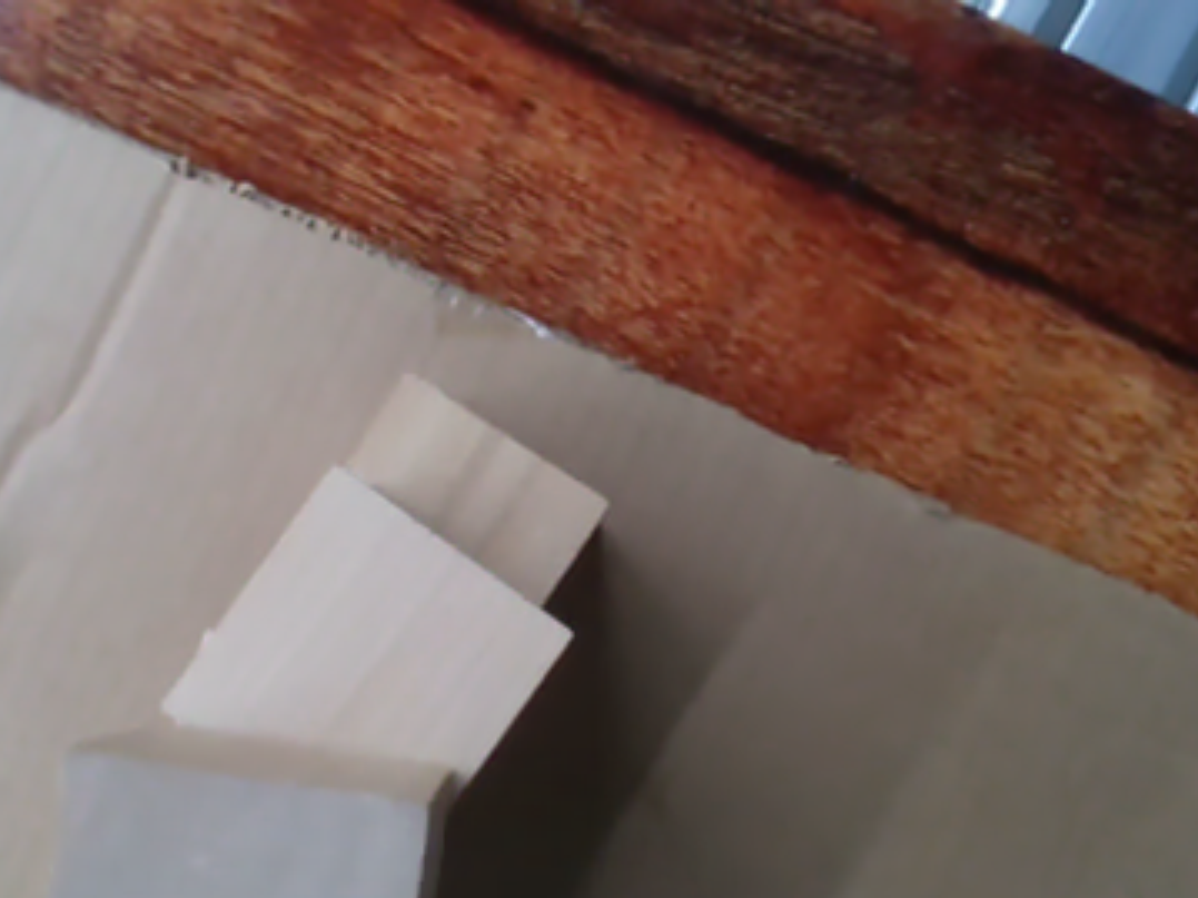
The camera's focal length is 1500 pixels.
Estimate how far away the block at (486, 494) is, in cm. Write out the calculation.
Actual size: about 5.7 cm
Edges: (377, 422), (577, 555)
Apparent size = sqrt((577 - 377)^2 + (555 - 422)^2) = 240 px
Depth = focal length * actual size / apparent size = 1500 * 5.7 / 240 = 35.6 cm
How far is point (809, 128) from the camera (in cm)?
42.7
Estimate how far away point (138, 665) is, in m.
0.418
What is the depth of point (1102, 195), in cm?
42.7
